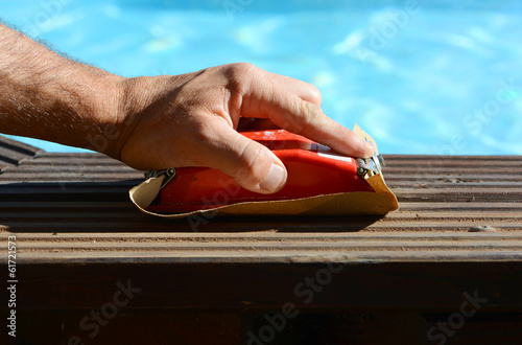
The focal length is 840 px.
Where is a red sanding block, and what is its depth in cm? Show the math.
Location: (299, 184)
Opposite edges: (148, 207), (382, 161)
Size in pixels = sqrt((382 - 148)**2 + (207 - 161)**2) = 238 px
Actual size ~ 16.5 cm
Depth = focal length * actual size / size in pixels = 840 * 16.5 / 238 = 58.2 cm
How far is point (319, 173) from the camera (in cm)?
57.6
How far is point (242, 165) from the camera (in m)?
0.55
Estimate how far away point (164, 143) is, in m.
0.58
